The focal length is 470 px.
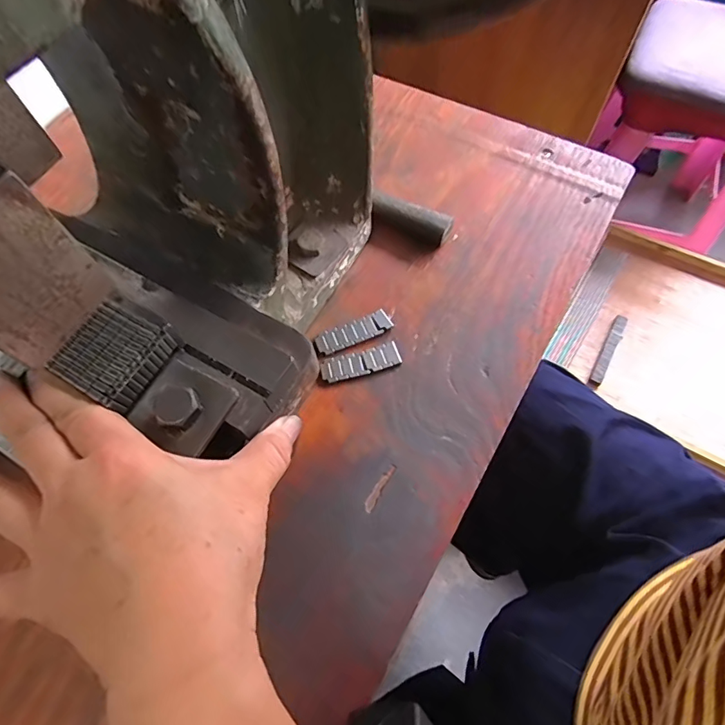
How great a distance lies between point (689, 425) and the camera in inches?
31.67

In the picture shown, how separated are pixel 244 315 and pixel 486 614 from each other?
0.852 meters

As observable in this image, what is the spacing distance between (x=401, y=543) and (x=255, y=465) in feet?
0.386

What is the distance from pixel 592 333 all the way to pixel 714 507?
21.75 inches

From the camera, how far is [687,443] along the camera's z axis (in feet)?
2.552

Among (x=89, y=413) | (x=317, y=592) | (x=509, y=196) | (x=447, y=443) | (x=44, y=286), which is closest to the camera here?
(x=44, y=286)

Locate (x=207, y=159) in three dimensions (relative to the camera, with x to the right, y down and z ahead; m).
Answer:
(-0.075, -0.098, 0.225)

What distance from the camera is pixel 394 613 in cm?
25.6

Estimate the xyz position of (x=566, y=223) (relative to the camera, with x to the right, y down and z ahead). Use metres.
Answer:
(0.161, -0.109, 0.367)

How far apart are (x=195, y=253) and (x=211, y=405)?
0.347ft

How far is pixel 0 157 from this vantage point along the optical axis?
140 millimetres

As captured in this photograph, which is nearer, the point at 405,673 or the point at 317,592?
the point at 317,592

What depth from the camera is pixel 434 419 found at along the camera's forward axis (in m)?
0.302

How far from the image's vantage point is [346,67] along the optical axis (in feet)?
0.899

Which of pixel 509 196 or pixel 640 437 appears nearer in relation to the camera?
pixel 509 196

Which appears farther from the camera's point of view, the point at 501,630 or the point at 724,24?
the point at 724,24

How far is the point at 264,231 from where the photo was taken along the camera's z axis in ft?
0.808

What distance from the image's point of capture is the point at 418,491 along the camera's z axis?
0.284m

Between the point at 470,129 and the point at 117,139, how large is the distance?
298 millimetres

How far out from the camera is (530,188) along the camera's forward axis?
0.383 metres

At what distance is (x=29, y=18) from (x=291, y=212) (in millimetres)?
268

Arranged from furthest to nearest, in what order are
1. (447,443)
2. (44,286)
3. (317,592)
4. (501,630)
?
(501,630) → (447,443) → (317,592) → (44,286)

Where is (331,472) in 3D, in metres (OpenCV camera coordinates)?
(-0.020, 0.069, 0.293)
